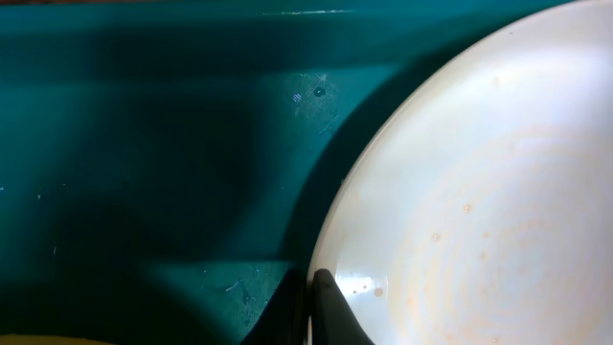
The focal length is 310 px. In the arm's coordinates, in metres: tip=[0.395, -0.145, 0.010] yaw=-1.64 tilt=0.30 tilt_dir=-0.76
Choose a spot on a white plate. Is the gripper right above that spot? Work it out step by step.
White plate: at (465, 247)
Where the gripper would land: (298, 262)
Offset right in the picture ≈ 0.063 m
Offset up in the picture ≈ 0.001 m
Picture right, in the arm's axes = (cos(yaw), sin(yaw)) = (cos(-1.64), sin(-1.64)) = (-0.069, -0.998)
Picture up, in the arm's axes = (-sin(yaw), cos(yaw)) = (0.998, -0.069)
Move = offset right × picture right + offset up × picture up = 0.063 × (-0.069, -0.998) + 0.001 × (0.998, -0.069) = (-0.003, -0.063) m
New position = tip + move = (0.395, -0.145) + (-0.003, -0.063) = (0.392, -0.208) m
Length of the move = √((-0.003)² + (-0.063)²) = 0.063 m
Lined up (within 0.02 m)? 0.063 ≥ 0.02, so no
